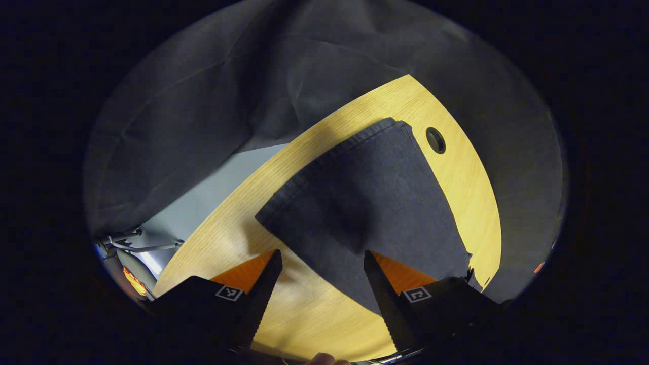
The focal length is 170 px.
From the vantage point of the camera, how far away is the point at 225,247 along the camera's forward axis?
14.0 cm

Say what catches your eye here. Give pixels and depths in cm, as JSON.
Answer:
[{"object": "jeans", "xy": [375, 203], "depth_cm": 19.0}]

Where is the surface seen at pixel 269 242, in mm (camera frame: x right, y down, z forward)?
(-56, 67, 154)

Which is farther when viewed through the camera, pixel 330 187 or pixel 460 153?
pixel 460 153

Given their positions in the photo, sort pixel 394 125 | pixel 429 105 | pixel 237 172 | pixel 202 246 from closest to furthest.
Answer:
1. pixel 202 246
2. pixel 394 125
3. pixel 429 105
4. pixel 237 172

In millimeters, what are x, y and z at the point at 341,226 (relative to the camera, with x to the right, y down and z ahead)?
(20, 53, 176)

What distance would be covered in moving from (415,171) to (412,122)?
10.4 cm

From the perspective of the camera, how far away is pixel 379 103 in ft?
0.717

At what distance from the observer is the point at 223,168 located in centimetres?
73.5

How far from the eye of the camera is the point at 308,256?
0.529 ft

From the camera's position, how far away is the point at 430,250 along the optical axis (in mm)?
209

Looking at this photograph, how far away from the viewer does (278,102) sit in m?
0.538

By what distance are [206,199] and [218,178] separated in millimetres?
144

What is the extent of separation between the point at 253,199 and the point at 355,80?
0.534m

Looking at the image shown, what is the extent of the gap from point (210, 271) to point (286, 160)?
17.5 cm

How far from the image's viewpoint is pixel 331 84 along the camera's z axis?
1.570ft

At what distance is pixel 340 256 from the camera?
17.1 cm

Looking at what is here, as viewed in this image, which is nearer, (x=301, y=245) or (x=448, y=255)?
(x=301, y=245)
